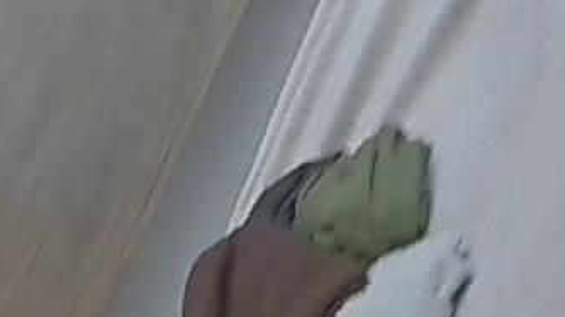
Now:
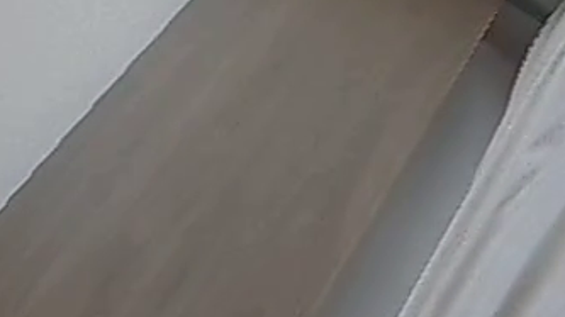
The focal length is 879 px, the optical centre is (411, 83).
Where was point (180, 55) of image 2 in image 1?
out of view
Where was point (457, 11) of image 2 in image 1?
out of view
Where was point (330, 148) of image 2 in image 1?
out of view
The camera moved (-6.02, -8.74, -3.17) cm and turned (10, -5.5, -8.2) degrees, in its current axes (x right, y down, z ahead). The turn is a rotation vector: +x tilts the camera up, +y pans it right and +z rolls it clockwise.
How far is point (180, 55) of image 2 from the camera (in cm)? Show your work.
Same point in image 1: out of view, so can't triangulate
Depth ≈ 119.6 cm
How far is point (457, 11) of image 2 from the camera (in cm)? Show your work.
Same point in image 1: out of view, so can't triangulate
Depth ≈ 140.4 cm
